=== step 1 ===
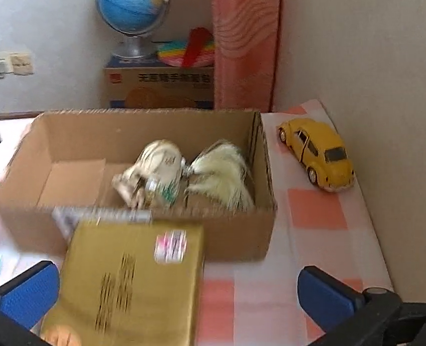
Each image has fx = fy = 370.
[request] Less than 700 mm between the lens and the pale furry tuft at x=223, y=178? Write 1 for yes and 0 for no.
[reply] 1
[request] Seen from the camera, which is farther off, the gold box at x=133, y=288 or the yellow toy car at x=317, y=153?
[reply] yellow toy car
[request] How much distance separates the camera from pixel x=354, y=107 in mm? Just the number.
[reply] 407
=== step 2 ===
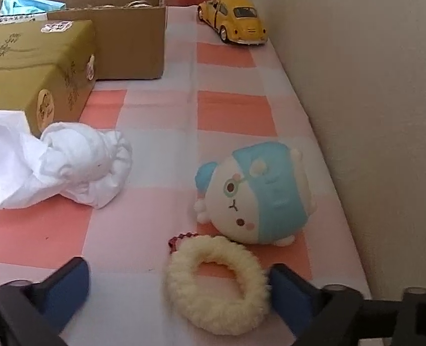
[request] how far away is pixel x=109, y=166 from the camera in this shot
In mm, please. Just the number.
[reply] 175
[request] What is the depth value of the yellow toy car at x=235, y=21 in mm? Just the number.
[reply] 368
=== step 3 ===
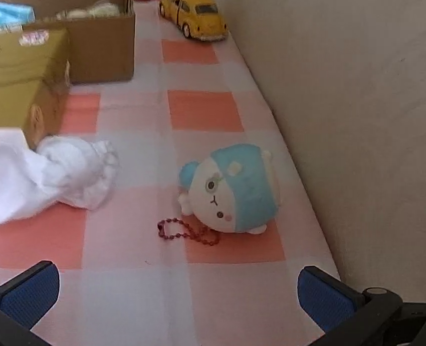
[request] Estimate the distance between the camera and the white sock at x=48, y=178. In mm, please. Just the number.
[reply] 165
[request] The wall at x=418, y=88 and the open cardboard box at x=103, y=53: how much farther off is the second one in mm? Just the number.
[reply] 145
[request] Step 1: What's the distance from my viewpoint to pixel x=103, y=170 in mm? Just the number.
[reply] 388
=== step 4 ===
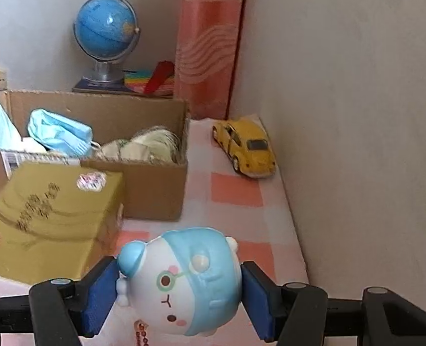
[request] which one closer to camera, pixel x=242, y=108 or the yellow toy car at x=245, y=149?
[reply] yellow toy car at x=245, y=149
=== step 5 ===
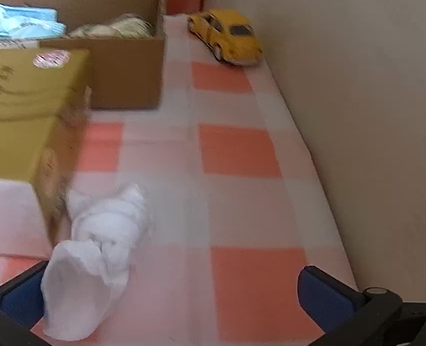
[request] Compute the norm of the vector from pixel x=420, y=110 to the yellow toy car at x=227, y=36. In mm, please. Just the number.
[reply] 239
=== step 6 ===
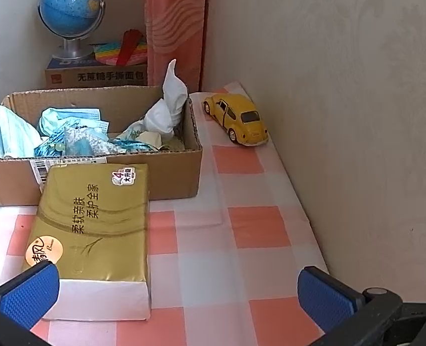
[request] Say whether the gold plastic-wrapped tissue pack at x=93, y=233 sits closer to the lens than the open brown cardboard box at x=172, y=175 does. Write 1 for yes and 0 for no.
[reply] 1
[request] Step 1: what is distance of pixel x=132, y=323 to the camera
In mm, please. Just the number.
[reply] 201
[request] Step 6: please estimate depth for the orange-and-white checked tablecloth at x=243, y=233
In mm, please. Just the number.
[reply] 363
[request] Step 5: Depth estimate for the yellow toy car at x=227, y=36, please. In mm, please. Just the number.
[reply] 358
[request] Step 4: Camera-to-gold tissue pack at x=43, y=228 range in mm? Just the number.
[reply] 228
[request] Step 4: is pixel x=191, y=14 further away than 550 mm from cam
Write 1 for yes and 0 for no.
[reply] 1
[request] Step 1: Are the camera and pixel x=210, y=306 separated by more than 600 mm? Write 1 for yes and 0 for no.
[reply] 0
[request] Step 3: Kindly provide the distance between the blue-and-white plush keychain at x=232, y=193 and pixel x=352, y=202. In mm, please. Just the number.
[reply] 72
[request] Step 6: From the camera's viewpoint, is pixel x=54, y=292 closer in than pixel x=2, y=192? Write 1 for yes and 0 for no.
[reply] 1
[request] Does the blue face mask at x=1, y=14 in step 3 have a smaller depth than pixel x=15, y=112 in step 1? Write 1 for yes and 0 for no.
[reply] 1
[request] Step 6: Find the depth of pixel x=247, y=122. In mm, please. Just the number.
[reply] 474
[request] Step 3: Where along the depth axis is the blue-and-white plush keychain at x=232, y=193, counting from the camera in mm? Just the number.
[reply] 181
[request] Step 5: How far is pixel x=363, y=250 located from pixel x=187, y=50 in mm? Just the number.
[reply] 278
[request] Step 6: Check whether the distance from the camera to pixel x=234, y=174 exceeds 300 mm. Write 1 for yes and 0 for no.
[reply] 1
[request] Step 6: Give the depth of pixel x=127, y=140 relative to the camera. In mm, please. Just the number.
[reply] 394
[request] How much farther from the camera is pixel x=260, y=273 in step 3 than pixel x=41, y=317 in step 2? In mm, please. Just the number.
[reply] 115
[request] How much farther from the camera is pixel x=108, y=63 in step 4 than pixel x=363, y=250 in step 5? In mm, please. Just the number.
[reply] 959
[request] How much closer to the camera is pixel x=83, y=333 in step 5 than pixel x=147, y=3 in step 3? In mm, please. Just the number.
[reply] 349
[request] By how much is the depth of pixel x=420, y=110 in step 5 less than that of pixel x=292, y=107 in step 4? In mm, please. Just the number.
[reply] 261
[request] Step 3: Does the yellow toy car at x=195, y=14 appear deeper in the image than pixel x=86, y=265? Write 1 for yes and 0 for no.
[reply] 1
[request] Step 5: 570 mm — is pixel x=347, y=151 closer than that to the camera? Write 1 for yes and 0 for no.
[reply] 1
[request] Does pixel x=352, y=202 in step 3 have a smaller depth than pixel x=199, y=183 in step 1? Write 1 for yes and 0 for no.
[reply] 1
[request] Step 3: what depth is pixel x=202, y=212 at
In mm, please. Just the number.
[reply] 190
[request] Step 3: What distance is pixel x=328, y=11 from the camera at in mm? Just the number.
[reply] 213
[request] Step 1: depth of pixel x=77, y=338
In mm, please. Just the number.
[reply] 190
